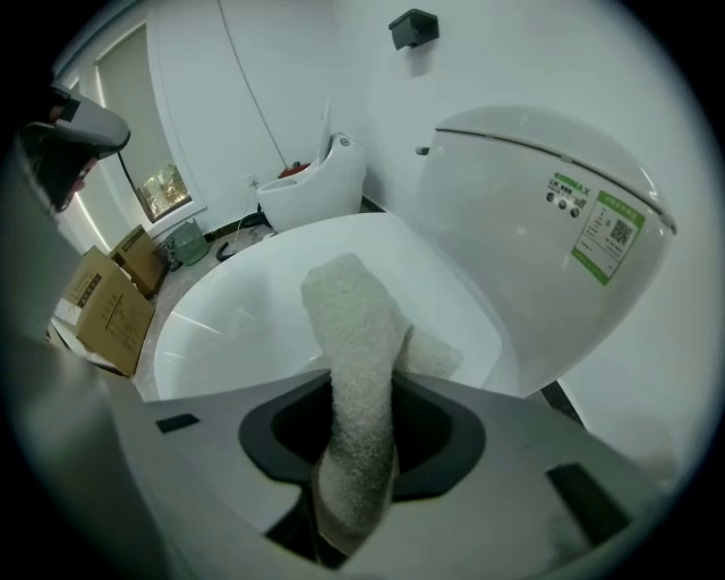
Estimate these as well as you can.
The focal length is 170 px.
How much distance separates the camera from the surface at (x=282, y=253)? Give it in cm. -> 28.2
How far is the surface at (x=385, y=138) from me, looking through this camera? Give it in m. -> 0.838
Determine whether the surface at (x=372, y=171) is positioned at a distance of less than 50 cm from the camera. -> no
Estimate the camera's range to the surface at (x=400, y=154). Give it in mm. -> 795
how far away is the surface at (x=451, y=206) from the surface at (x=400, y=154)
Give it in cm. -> 78.7
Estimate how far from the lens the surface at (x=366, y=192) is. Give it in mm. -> 1381
